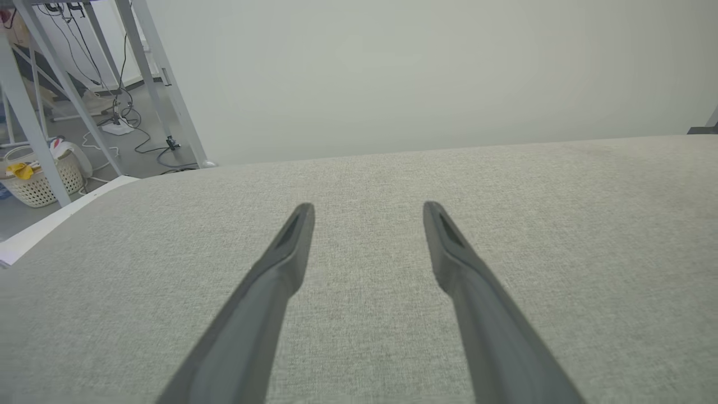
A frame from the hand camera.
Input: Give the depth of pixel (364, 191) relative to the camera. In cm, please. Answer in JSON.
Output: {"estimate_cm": 28.4}
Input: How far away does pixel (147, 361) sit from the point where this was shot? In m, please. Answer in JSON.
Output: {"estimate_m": 0.160}
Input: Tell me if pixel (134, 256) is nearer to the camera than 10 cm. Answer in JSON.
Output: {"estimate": false}
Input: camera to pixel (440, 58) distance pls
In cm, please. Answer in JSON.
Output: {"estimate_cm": 45.1}
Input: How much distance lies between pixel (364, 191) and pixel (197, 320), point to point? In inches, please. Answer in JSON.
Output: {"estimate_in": 7.0}
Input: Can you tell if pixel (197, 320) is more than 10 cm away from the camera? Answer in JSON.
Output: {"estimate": true}
